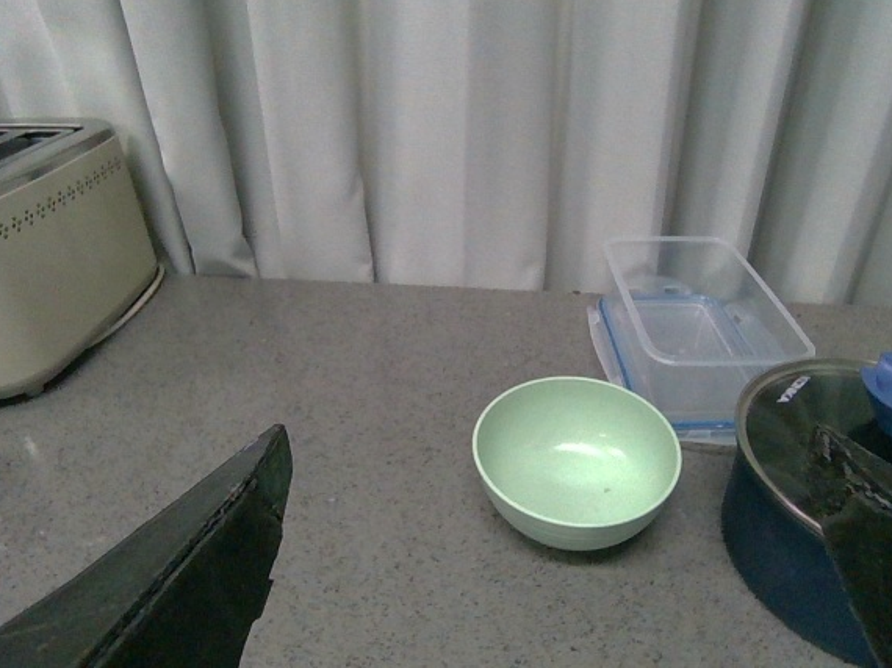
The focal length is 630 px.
Q: Check whether the green bowl near (x=578, y=459) measures more than 28 cm from side to side. Yes or no?
A: no
Q: In three-dimensional space, how far apart are the green bowl near (x=578, y=459) and the dark pot near (x=758, y=545)? Tell me briefly.
A: About 13.3 cm, straight-line.
Q: Which sits further from the lens, the green bowl near (x=578, y=459) or the dark pot near (x=758, y=545)? Answer in a sentence.
A: It would be the green bowl.
